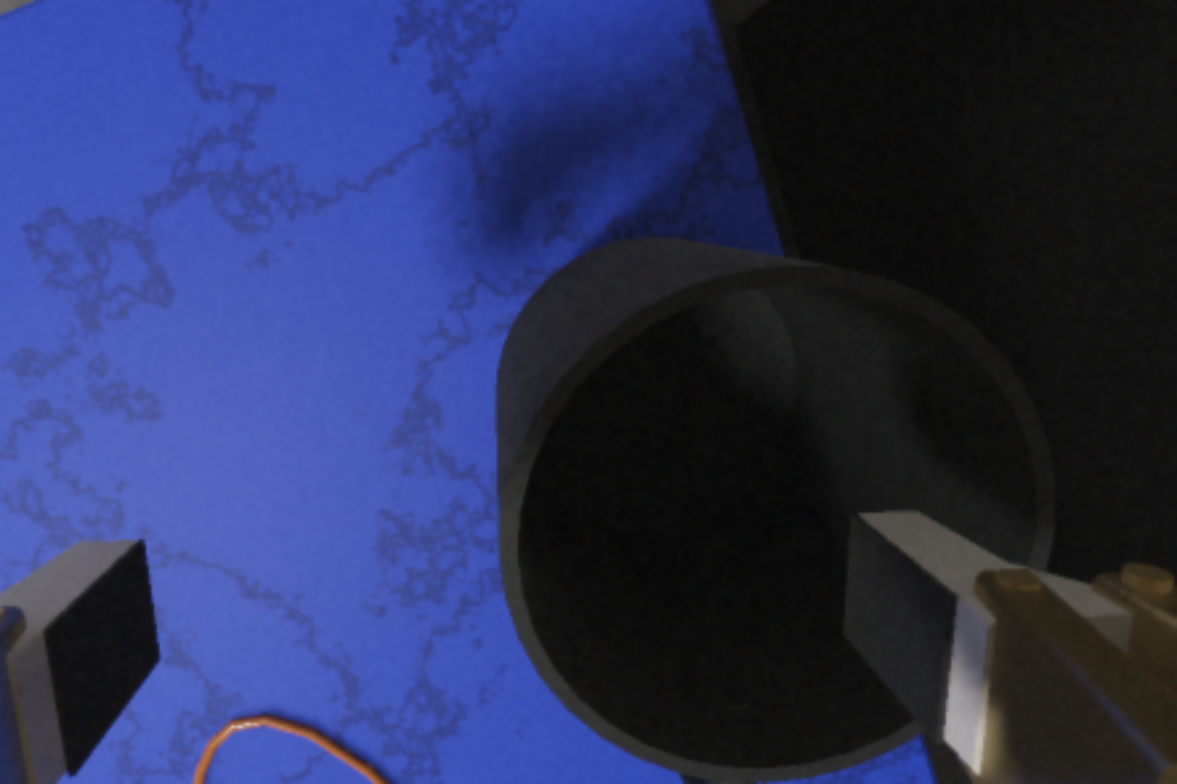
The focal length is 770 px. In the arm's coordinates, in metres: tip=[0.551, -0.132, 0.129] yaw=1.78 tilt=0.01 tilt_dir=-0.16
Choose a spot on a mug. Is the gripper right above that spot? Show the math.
Mug: at (739, 495)
Spot straight below the gripper: (496, 405)
Error right in the image ≈ 0.070 m
Error up in the image ≈ -0.029 m
Image right, in the arm's axes = (cos(yaw), sin(yaw)) = (cos(1.78), sin(1.78)) = (-0.208, 0.978)
Image up, in the arm's axes = (-sin(yaw), cos(yaw)) = (-0.978, -0.208)
Move = error right × image right + error up × image up = 0.070 × (-0.208, 0.978) + (-0.029) × (-0.978, -0.208) = (0.014, 0.074) m
Target = tip + move = (0.551, -0.132) + (0.014, 0.074) = (0.565, -0.058) m
Distance to move = √(0.014² + 0.074²) = 0.075 m
Lined up (within 0.02 m)? 0.075 ≥ 0.02, so no
